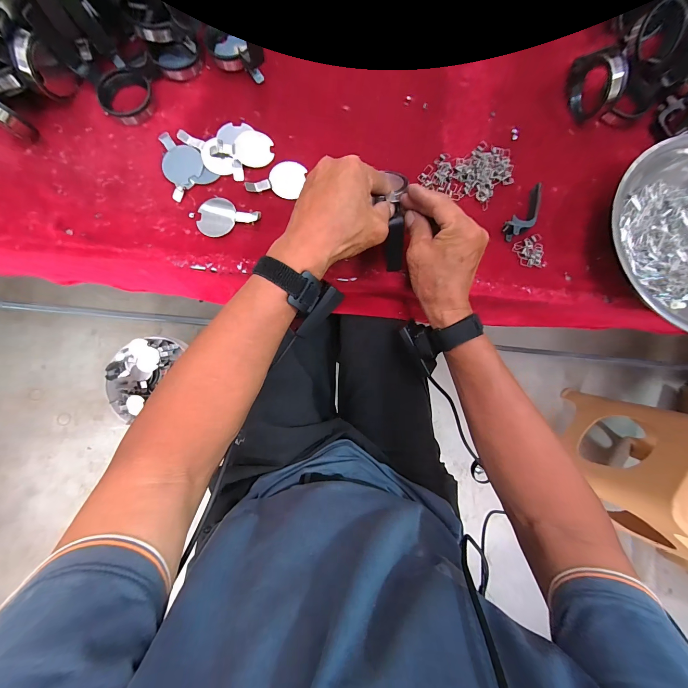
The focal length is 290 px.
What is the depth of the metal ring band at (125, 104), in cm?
39.6
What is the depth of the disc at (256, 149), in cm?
39.9
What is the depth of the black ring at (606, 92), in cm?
39.0
